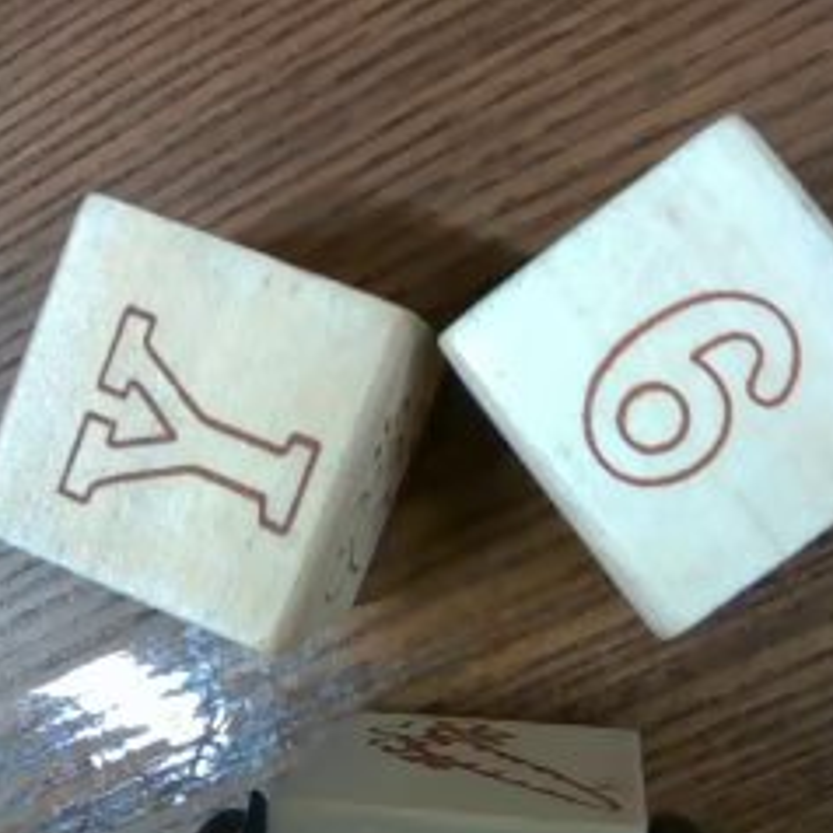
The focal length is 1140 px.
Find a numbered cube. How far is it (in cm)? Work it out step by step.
Pixel: (229, 379)
Opposite edges: (143, 601), (271, 261)
Span in pixels = sqrt((271 - 143)^2 + (601 - 261)^2) = 363 px
Physical span: about 2.9 cm
Distance from the camera = focal length * physical span / span in pixels = 1140 * 2.9 / 363 = 9.1 cm
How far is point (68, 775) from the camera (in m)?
0.125
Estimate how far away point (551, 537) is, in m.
0.118
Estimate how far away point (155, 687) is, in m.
0.123
